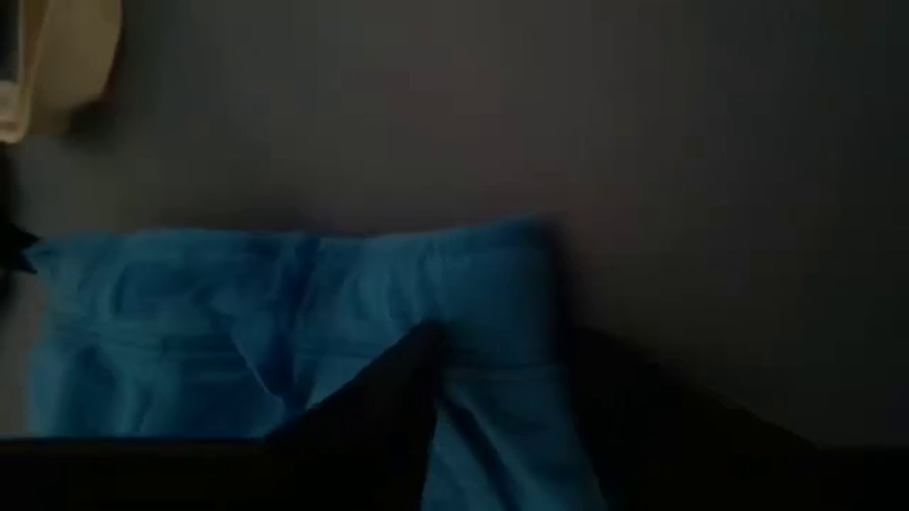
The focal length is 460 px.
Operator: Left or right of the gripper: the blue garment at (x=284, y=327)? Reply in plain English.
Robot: Pretty sure it's left.
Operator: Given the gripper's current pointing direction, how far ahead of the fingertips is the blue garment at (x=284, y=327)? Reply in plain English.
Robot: Approximately 0.6 inches.
